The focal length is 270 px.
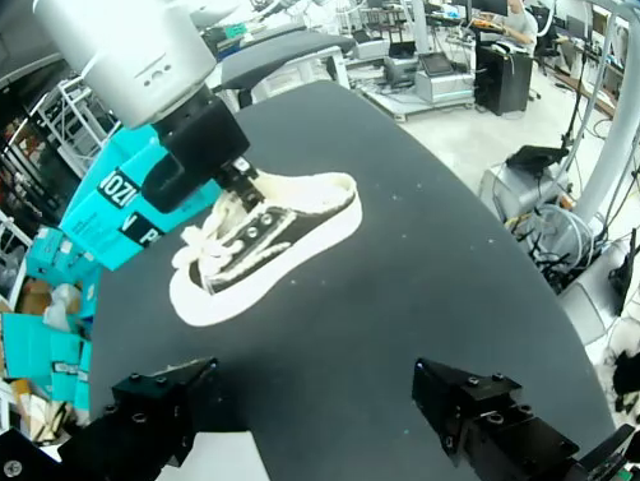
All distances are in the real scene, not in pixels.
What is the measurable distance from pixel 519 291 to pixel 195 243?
36.1 cm

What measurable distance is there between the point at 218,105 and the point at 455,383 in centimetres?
24.5

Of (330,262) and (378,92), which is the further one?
(378,92)

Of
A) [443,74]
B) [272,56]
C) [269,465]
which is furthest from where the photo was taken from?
[443,74]

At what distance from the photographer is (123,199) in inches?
13.78

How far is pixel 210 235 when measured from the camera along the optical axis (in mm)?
276

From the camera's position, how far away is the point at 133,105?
151mm

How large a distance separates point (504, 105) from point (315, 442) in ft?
7.96

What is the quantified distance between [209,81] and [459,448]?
171.9 cm

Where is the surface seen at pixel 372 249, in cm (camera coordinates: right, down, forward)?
(6.1, 1.0, 30.9)

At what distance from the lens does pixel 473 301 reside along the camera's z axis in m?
0.24

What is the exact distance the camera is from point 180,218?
0.43 m

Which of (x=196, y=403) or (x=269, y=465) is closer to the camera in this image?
(x=196, y=403)

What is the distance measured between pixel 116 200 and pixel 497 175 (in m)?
1.17

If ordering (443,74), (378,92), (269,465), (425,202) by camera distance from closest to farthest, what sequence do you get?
1. (269,465)
2. (425,202)
3. (443,74)
4. (378,92)

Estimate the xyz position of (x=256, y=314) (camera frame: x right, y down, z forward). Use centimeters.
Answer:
(-7.2, 8.4, 29.4)

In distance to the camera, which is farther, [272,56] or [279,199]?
[272,56]

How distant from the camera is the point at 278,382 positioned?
0.24 m

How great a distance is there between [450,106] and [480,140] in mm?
464

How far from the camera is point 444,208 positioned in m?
0.32

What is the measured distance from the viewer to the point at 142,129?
1.946ft

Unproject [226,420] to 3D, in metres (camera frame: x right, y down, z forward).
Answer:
(-0.099, 0.186, 0.224)

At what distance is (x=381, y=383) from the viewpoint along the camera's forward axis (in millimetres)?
218
